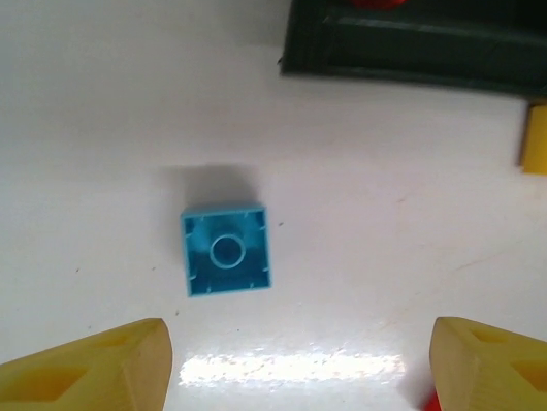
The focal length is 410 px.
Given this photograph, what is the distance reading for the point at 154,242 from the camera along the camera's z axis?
0.566ft

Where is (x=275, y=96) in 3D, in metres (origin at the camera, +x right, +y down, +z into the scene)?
(0.001, -0.046, 0.170)

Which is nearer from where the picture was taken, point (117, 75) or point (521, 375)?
point (521, 375)

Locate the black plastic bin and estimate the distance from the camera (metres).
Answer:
(427, 39), 0.133 metres

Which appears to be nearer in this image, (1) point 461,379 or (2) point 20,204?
(1) point 461,379

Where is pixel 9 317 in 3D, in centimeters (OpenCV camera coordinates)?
(-10.7, 4.5, 17.0)

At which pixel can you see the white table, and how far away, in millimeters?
(87, 96), 162 millimeters

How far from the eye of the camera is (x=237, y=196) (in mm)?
174

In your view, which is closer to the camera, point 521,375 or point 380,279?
point 521,375

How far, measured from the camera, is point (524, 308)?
0.197 meters

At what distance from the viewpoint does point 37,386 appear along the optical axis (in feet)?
0.242

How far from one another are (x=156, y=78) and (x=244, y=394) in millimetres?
142

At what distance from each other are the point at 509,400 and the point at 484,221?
145 mm

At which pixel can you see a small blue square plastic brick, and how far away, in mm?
(226, 251), 156 mm

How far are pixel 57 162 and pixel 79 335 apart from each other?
72mm

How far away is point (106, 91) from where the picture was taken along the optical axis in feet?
0.534

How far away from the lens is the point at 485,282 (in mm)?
193

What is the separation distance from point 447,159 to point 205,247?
0.115 meters

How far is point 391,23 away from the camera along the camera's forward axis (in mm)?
128

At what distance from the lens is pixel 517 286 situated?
195mm
